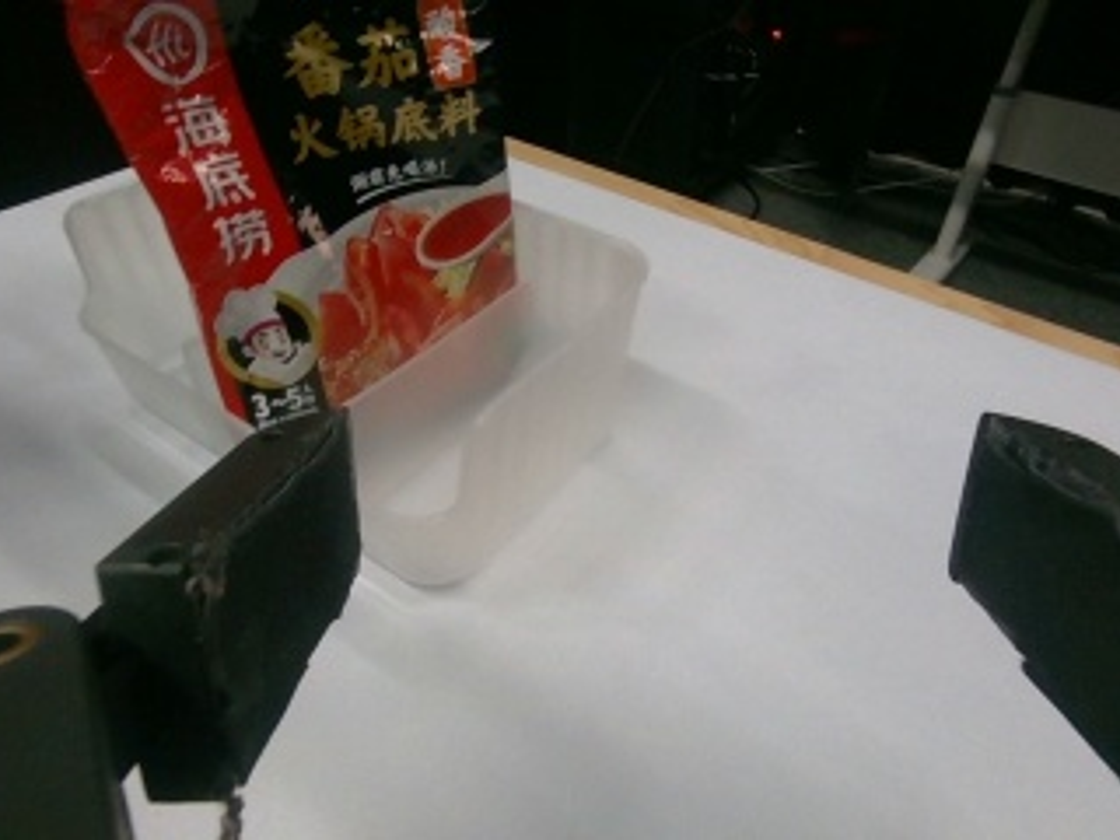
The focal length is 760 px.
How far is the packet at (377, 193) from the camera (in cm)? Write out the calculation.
Real span: about 13.3 cm
Edges: (163, 214), (504, 182)
Span in pixels = sqrt((504 - 163)^2 + (214 - 182)^2) = 342 px
Depth = focal length * real span / span in pixels = 760 * 13.3 / 342 = 29.6 cm
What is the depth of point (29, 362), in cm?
39.1
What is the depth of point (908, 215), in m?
1.88
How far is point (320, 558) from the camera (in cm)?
8.2
